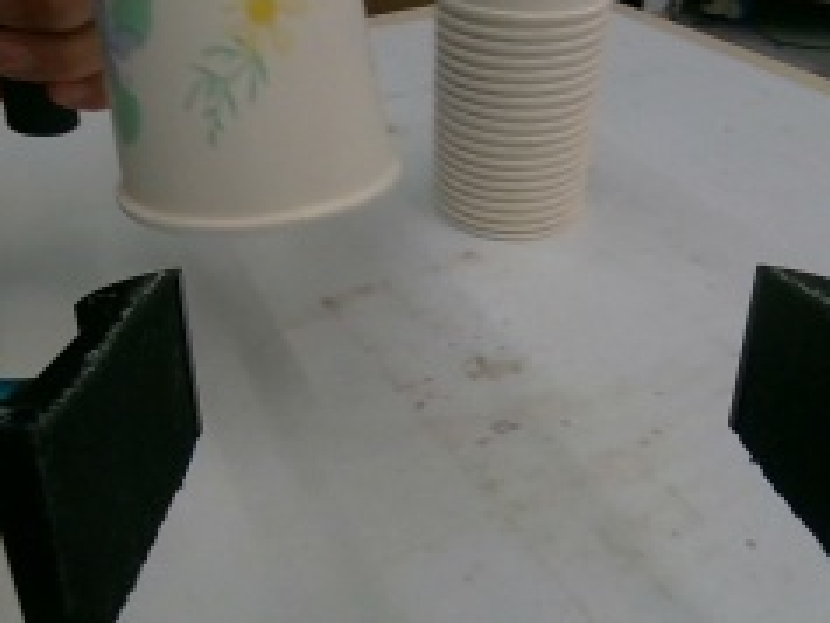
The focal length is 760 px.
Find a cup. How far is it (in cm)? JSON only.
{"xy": [250, 110], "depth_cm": 15.3}
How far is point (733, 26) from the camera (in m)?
2.660
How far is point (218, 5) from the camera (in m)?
0.144
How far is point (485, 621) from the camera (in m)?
0.203
